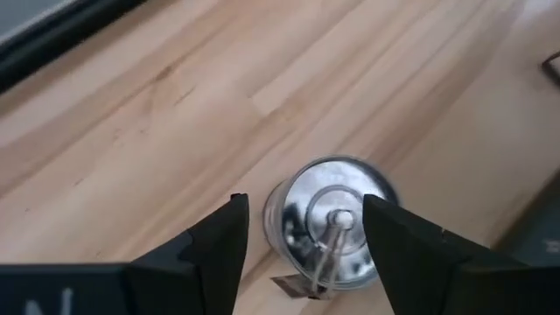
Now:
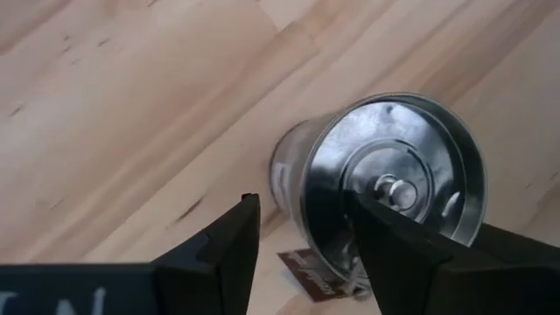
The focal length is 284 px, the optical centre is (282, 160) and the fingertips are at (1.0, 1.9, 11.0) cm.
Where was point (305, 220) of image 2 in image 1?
[285, 242]
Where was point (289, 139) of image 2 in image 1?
[275, 191]
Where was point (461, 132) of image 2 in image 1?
[384, 179]
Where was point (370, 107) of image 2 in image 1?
[322, 165]
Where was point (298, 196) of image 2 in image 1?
[279, 226]
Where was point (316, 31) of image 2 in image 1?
[291, 114]
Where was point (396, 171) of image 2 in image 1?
[343, 205]
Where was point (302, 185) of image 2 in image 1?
[280, 217]
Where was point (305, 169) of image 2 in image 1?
[281, 206]
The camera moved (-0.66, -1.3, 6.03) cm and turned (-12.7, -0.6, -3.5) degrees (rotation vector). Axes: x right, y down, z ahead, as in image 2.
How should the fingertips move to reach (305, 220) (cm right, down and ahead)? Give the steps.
Same point in image 1: (285, 242)
Lens distortion: small
Corrected for the turn = (285, 242) rotated by (12.7, 0.6, 3.5) degrees = (285, 177)
Disparity in y = 177 − 220 = -43 px
Pixels from centre = 177 − 160 = 17 px
Depth = (focal length × move down − pixels from centre × move ahead) / disparity = (284 × (-1.3) − 17 × 6.03) / (-43) = (-369.2 − 102.51) / (-43) = -471.71 / (-43) = 11.0 cm
Right of the camera = (x − centre x) × depth / focal length = (305 − 282) × 11.0 / 284 = 0.9 cm
Down from the camera = (y − centre y) × depth / focal length = (220 − 160) × 11.0 / 284 = 2.3 cm
Offset = (right, down, depth) − fingertips = (0.9, 2.3, 11.0) − (1.0, 1.9, 11.0) = (-0.1, 0.4, 0.0) cm
Is that point where the fingertips would close? yes
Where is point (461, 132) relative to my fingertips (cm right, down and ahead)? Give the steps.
Same point in image 1: (384, 179)
Lens distortion: small
Corrected for the turn = (384, 179) rotated by (12.7, 0.6, 3.5) degrees = (389, 122)
Disparity in x = 389 − 461 = -72 px
Pixels from centre = 389 − 282 = 107 px
Depth = (focal length × move right − pixels from centre × move ahead) / disparity = (284 × (-0.66) − 107 × 6.03) / (-72) = (-187.44 − 645.21) / (-72) = -832.65 / (-72) = 11.6 cm
Right of the camera = (x − centre x) × depth / focal length = (461 − 282) × 11.6 / 284 = 7.3 cm
Down from the camera = (y − centre y) × depth / focal length = (132 − 160) × 11.6 / 284 = -1.1 cm
Offset = (right, down, depth) − fingertips = (7.3, -1.1, 11.6) − (1.0, 1.9, 11.0) = (6.3, -3.0, 0.6) cm
Is that point where the fingertips would close? no
